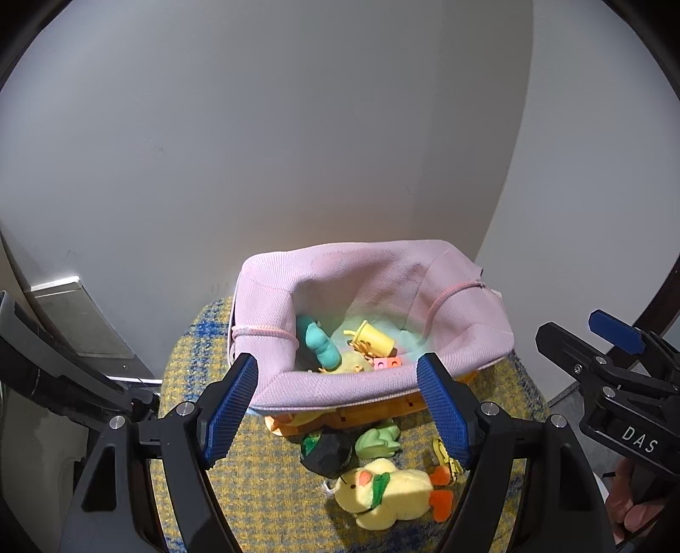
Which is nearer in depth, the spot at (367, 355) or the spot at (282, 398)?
the spot at (282, 398)

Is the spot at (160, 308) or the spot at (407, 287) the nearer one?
the spot at (407, 287)

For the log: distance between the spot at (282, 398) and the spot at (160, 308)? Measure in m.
0.454 metres

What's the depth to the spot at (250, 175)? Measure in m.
0.340 metres

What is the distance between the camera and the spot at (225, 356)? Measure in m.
0.369 metres

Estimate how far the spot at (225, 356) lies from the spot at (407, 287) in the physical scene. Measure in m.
0.294 metres

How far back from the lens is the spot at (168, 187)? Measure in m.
0.318 metres

